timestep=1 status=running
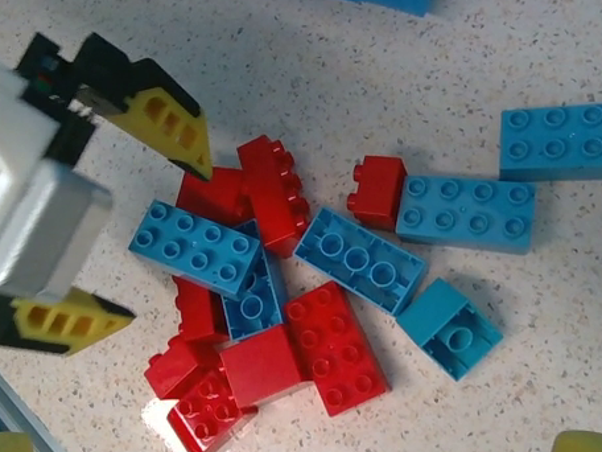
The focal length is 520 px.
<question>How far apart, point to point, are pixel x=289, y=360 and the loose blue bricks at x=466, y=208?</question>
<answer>Roughly 116 mm.</answer>
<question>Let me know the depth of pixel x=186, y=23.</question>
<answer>Somewhere near 385 mm.</answer>
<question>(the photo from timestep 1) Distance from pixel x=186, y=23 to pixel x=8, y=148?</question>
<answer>Around 270 mm, point to point.</answer>
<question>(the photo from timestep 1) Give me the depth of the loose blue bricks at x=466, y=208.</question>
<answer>About 260 mm from the camera.</answer>
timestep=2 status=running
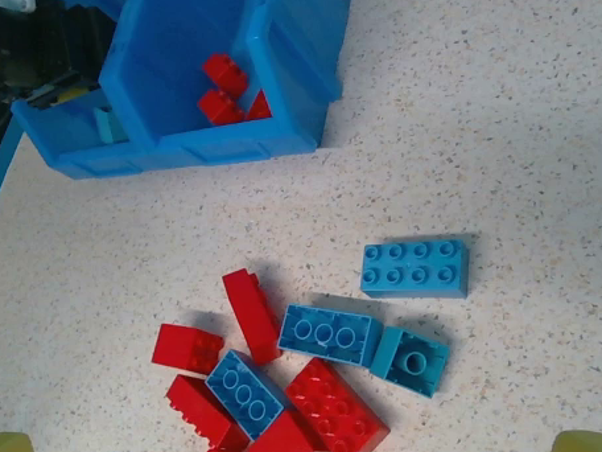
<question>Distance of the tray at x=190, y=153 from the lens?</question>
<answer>439 mm.</answer>
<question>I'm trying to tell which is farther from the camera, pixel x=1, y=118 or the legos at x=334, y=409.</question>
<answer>Pixel x=1, y=118 is further away.</answer>
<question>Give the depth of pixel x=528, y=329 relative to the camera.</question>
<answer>It's roughly 292 mm from the lens.</answer>
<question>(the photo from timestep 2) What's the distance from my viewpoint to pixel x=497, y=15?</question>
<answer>Pixel x=497, y=15 sits about 387 mm away.</answer>
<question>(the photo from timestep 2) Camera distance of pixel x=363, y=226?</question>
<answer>Estimated at 374 mm.</answer>
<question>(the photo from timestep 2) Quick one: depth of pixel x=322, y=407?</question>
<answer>Roughly 315 mm.</answer>
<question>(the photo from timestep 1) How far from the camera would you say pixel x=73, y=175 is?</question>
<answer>About 153 mm.</answer>
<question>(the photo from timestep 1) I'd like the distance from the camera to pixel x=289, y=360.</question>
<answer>It's about 255 mm away.</answer>
